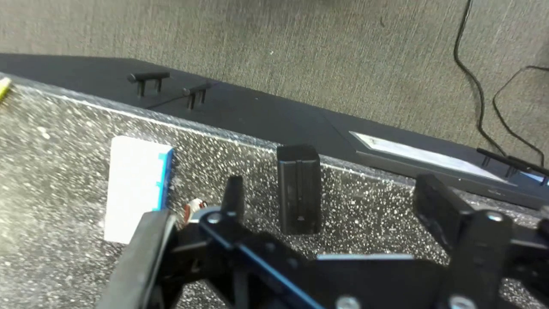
The point at (328, 77) appears at a camera distance of 115 cm.
As far as I can tell, the point at (52, 262) is 37 cm from the camera.
The Euclidean distance from the point at (450, 119) to the point at (319, 237) measures 104 cm.
Taking depth into account, the point at (52, 262) and the point at (175, 108) are 25 cm apart.
The estimated depth of the point at (439, 171) from the camera is 53 cm.
The point at (450, 119) has a depth from the camera of 118 cm.
In this photo, of the point at (175, 108) and the point at (39, 90), the more distant one is the point at (175, 108).
The z-distance from the camera to the point at (319, 237) is 36 cm.
